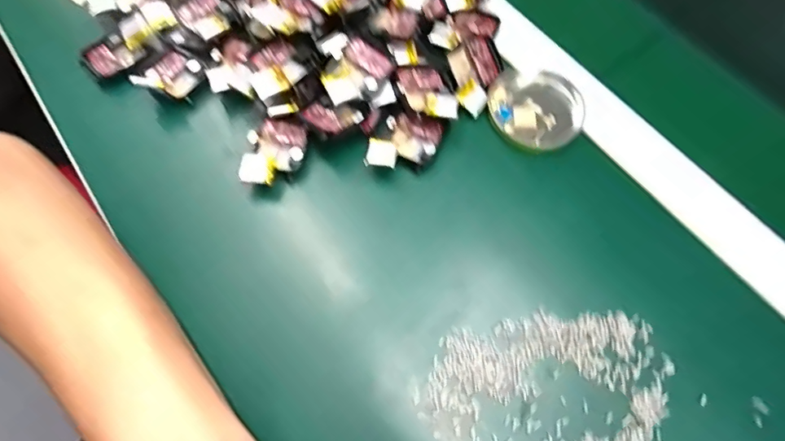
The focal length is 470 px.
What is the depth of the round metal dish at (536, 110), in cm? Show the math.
Edges: (487, 110), (585, 110)
Actual size ≈ 7.0 cm
Apparent size = 585 − 487 = 98 px
Depth = focal length × actual size / apparent size = 470 × 7.0 / 98 = 33.6 cm
